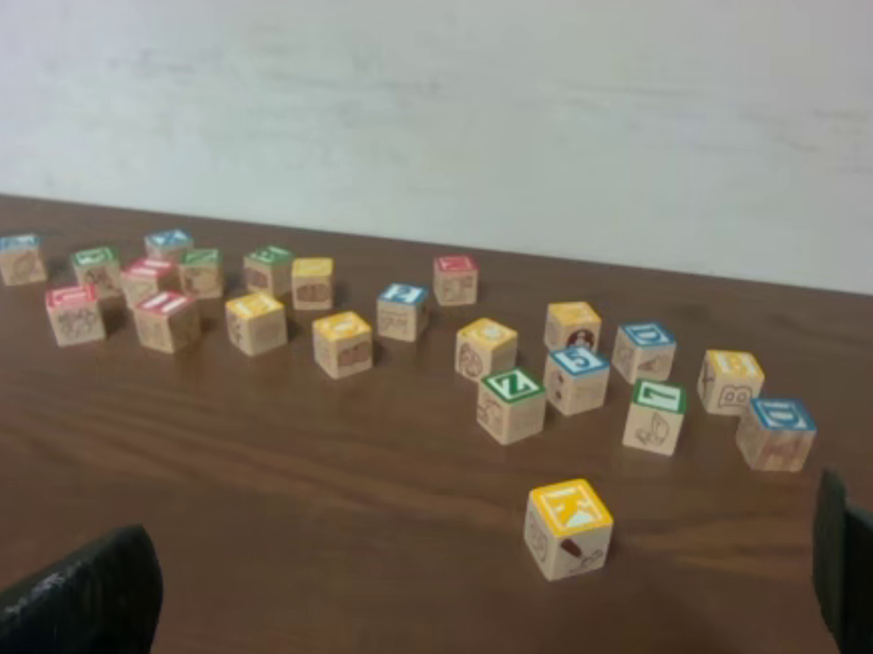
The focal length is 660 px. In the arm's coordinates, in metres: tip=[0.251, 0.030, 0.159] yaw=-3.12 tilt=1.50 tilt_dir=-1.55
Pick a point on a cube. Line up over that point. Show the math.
Cube: at (656, 411)
Going straight down, the gripper lands: below the image
Error right in the image ≈ 0.108 m
Error up in the image ≈ 0.242 m
Image right, in the arm's axes = (cos(yaw), sin(yaw)) = (cos(-3.12), sin(-3.12)) = (-1.000, -0.022)
Image up, in the arm's axes = (-sin(yaw), cos(yaw)) = (0.022, -1.000)
Move = error right × image right + error up × image up = 0.108 × (-1.000, -0.022) + 0.242 × (0.022, -1.000) = (-0.103, -0.244) m
Target = tip + move = (0.251, 0.030) + (-0.103, -0.244) = (0.148, -0.214) m
Length of the move = √((-0.103)² + (-0.244)²) = 0.265 m
Lined up already (within 0.02 m)? 0.265 ≥ 0.02, so no
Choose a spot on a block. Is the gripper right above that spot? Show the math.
Block: at (568, 516)
Going straight down, the gripper lands: below the image
Error right in the image ≈ 0.047 m
Error up in the image ≈ 0.156 m
Image right, in the arm's axes = (cos(yaw), sin(yaw)) = (cos(-3.12), sin(-3.12)) = (-1.000, -0.022)
Image up, in the arm's axes = (-sin(yaw), cos(yaw)) = (0.022, -1.000)
Move = error right × image right + error up × image up = 0.047 × (-1.000, -0.022) + 0.156 × (0.022, -1.000) = (-0.044, -0.157) m
Target = tip + move = (0.251, 0.030) + (-0.044, -0.157) = (0.207, -0.127) m
Length of the move = √((-0.044)² + (-0.157)²) = 0.163 m
Lined up (within 0.02 m)? 0.163 ≥ 0.02, so no
